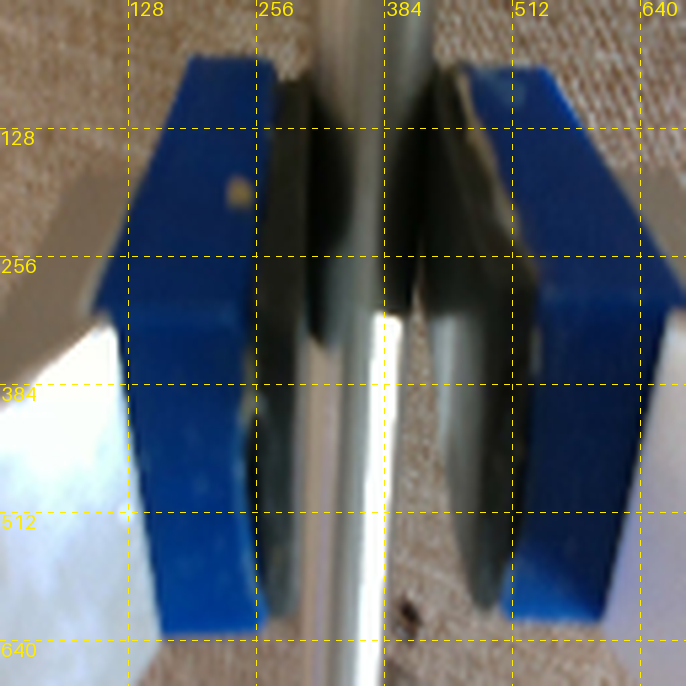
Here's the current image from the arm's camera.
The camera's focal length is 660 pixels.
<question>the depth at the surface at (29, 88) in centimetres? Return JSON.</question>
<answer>{"value_cm": 27.9}</answer>
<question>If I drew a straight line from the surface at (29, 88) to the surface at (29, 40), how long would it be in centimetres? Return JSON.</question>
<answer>{"value_cm": 1.6}</answer>
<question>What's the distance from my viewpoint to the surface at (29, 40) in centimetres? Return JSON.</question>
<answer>{"value_cm": 27.0}</answer>
